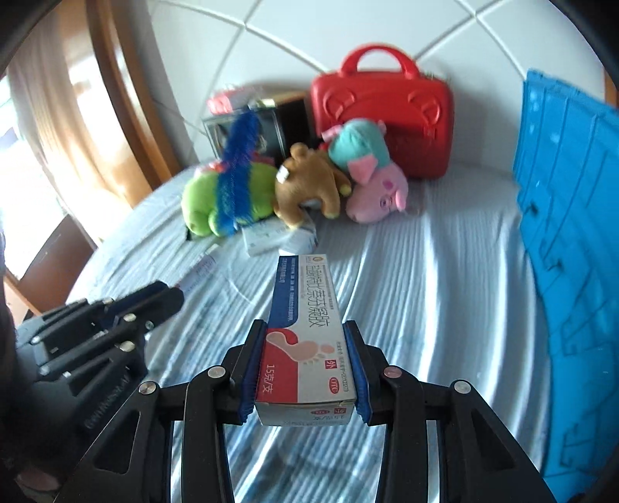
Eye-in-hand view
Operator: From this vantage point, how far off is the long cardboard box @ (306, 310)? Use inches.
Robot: ~4.9 in
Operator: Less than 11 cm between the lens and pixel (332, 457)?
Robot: no
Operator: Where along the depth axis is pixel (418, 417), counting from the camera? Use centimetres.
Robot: ~5.2 cm
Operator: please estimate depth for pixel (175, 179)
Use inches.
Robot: ~28.8 in
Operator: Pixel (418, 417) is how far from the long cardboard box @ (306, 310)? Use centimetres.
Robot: ~8.1 cm
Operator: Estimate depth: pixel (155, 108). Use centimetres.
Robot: ~61.2 cm
